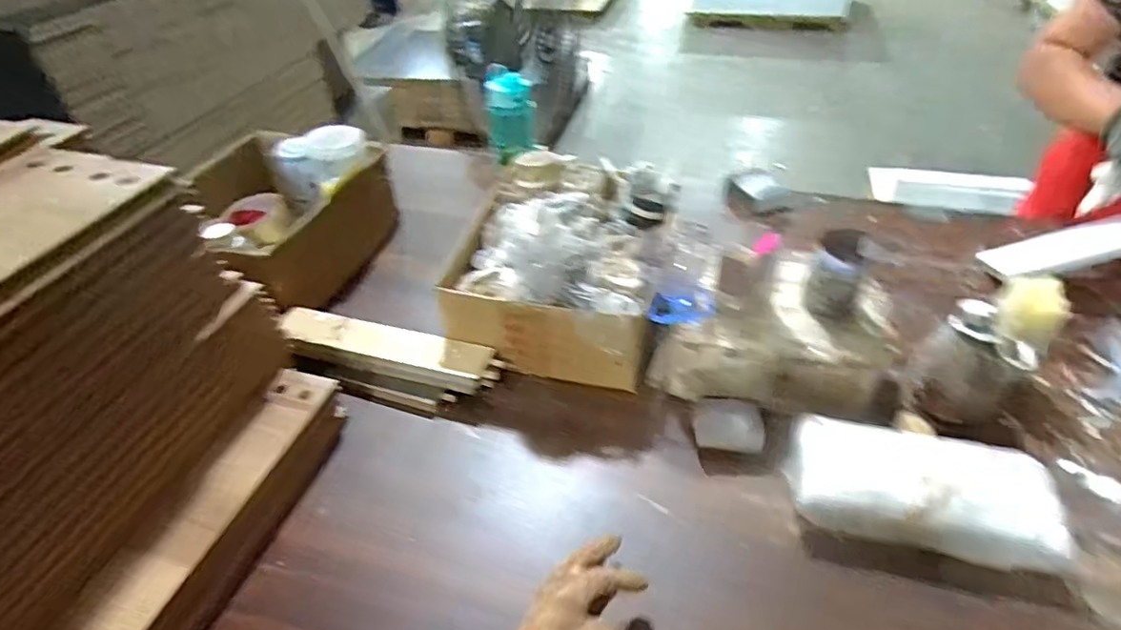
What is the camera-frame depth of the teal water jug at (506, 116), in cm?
98.8
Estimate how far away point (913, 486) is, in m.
0.554
